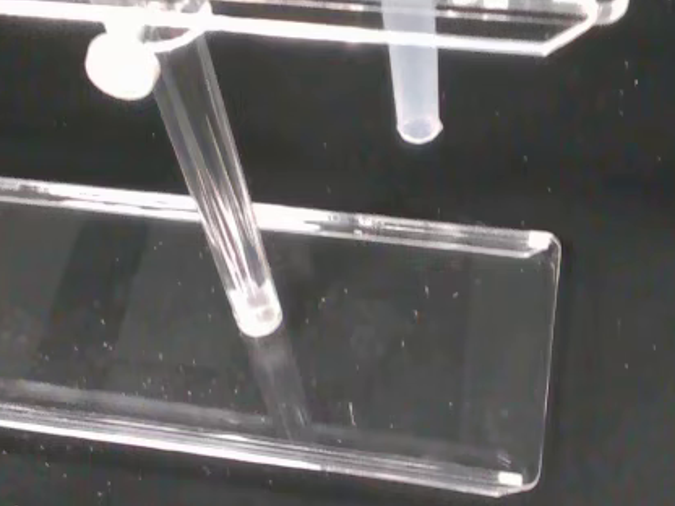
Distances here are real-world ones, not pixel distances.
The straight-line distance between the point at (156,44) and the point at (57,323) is 7 in.
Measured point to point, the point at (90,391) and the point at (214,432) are 2 in apart.
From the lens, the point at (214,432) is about 12 in away.
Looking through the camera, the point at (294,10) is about 6 in away.
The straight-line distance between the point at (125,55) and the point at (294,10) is 2 in.
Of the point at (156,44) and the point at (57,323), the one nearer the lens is the point at (156,44).
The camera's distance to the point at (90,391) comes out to 13 in.
